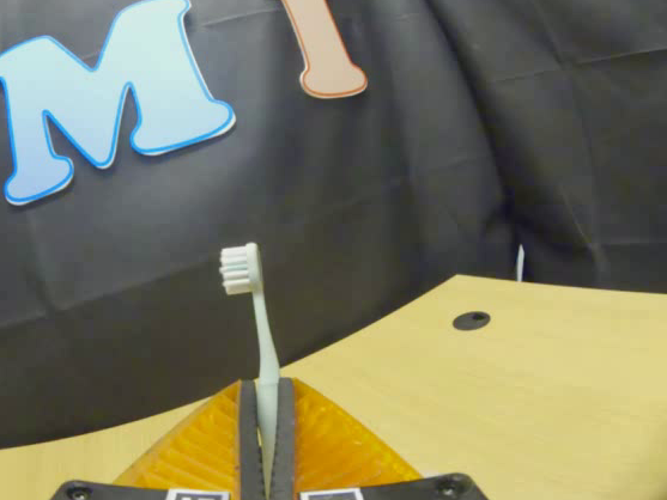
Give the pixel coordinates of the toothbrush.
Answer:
(255, 309)

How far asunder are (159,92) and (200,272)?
339 millimetres

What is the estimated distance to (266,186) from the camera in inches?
22.41

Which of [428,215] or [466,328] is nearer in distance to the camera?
[466,328]

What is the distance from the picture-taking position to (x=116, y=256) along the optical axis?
20.72 inches

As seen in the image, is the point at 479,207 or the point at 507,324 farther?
the point at 479,207

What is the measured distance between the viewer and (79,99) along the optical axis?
18.27 inches

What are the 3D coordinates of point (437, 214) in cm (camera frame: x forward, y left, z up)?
(68.4, -19.3, 7.0)

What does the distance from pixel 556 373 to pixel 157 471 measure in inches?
13.47

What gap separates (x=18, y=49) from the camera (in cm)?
37.9

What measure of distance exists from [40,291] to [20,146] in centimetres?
26.3

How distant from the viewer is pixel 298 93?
57.7 cm

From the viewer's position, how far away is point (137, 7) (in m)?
0.46

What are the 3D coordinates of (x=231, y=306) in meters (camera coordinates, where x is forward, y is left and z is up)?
(0.599, 0.162, -0.107)

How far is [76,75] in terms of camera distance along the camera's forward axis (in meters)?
0.45

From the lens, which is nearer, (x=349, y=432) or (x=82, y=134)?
(x=349, y=432)

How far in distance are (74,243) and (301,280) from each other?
0.36 m

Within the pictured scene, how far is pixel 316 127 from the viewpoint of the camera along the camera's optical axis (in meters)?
0.59
